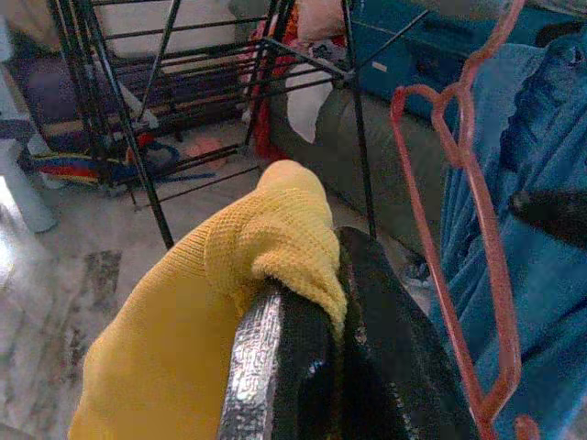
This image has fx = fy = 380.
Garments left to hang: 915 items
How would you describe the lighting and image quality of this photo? The photo is dimly lit and grainy, with a brighter patch of floor at the left edge.
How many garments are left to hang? There are 915 items left to hang.
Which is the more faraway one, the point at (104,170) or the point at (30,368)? The point at (104,170).
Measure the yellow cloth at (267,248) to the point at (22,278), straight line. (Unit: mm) 1202 mm.
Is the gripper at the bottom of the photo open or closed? Closed, pinching fabric
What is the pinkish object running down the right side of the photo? It is a clothes hanger.
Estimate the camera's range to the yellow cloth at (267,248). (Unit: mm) 68 mm.
